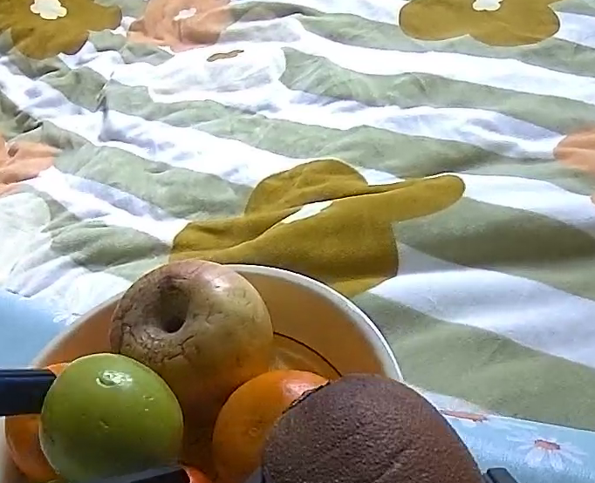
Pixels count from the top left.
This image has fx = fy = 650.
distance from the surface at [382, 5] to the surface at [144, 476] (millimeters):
981
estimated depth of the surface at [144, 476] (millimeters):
195
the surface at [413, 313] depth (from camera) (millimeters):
554
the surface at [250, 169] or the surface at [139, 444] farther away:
surface at [250, 169]
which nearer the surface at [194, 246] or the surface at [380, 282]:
surface at [380, 282]
